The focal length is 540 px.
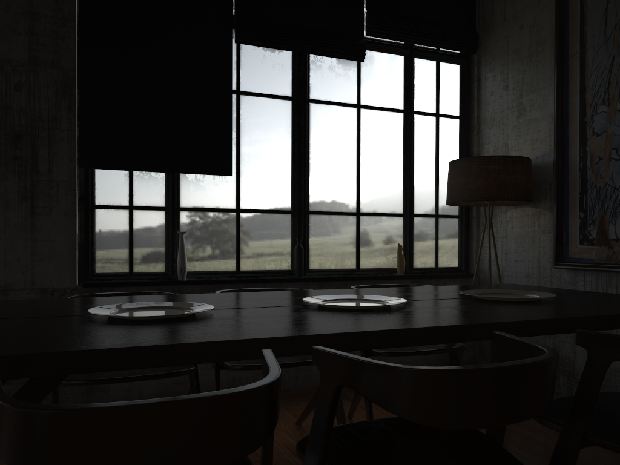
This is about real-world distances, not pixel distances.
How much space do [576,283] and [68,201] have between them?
4.15m

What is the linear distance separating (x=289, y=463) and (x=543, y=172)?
3.37m

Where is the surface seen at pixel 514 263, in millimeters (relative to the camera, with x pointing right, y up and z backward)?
(1959, -127, -5129)

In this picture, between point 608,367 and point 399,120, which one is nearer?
point 608,367

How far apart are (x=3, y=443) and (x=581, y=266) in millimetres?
4253

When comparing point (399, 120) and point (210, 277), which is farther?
point (399, 120)

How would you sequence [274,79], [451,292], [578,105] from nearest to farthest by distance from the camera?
[451,292] → [578,105] → [274,79]

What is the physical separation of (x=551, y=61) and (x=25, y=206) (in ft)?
14.8

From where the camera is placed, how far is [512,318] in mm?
2235

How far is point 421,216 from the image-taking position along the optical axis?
5.44m

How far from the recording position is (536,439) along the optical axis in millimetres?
3606

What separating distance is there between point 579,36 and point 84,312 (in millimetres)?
4280

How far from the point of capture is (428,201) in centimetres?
548

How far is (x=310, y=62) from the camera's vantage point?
4.97 meters

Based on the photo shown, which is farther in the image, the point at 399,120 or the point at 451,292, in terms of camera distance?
the point at 399,120

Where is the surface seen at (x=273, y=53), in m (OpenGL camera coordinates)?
(-0.33, 1.77, -4.83)

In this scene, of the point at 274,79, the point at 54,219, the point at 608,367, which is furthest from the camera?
the point at 274,79

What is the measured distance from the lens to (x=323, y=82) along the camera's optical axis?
5021 mm

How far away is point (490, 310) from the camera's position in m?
2.49

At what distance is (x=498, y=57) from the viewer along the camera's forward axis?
5330 mm

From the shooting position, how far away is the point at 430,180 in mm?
5494

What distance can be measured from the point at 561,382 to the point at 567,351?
0.92 ft

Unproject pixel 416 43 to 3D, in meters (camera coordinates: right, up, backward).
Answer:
(1.05, 2.04, -5.30)
